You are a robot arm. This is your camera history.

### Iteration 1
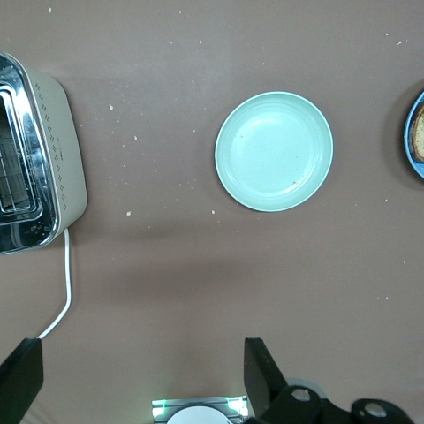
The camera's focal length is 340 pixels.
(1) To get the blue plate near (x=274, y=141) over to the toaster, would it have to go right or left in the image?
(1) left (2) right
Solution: (1) left
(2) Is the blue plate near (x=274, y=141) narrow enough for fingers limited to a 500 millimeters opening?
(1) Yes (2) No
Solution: (1) Yes

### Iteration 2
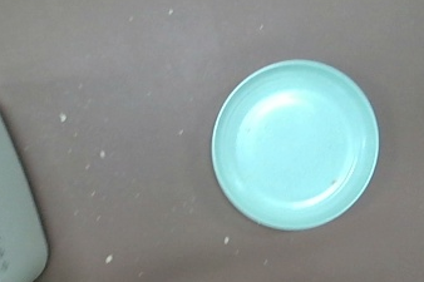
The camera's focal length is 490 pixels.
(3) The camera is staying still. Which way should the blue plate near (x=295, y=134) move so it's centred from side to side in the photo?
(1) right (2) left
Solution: (2) left
